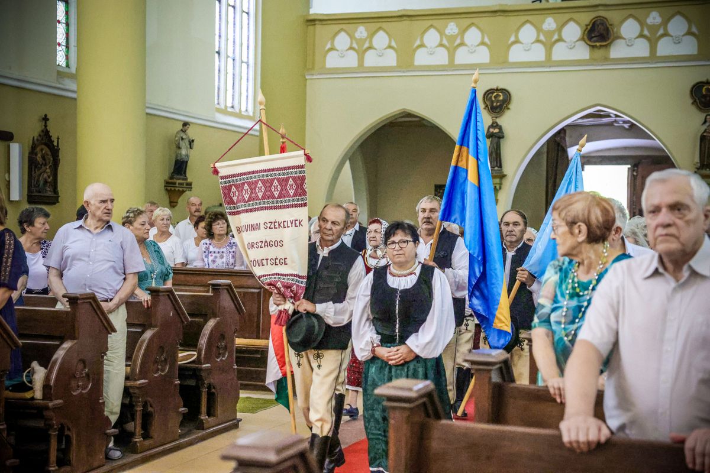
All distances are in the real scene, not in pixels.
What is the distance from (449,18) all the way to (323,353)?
7664 mm

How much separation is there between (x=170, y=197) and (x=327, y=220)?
8.45 metres

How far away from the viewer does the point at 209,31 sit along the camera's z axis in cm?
1351

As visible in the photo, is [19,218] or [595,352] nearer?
[595,352]

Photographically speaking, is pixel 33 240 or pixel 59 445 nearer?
pixel 59 445

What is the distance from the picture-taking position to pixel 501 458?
2.04 m

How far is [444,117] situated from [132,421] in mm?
6998

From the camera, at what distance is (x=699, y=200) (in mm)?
1906

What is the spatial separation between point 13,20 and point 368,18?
474 centimetres

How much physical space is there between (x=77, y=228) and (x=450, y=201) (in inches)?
91.4

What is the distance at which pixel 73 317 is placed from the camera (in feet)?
14.4

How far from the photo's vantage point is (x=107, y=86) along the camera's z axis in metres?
9.45

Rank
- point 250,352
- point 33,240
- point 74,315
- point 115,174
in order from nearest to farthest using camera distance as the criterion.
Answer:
point 74,315, point 33,240, point 250,352, point 115,174

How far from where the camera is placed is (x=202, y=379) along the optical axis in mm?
5625

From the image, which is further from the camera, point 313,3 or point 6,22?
point 313,3

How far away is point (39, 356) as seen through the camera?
4.58 meters

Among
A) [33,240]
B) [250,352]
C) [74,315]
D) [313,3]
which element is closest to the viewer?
[74,315]

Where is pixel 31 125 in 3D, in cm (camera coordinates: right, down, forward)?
(-411, -141, 988)

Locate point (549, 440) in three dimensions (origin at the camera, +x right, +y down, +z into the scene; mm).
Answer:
(491, 513, 1958)

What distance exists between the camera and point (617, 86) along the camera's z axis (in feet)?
34.2

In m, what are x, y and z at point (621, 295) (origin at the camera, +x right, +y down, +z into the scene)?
(0.67, 0.15, 1.95)

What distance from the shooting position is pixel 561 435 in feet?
6.31

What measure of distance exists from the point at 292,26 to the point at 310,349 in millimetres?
7753
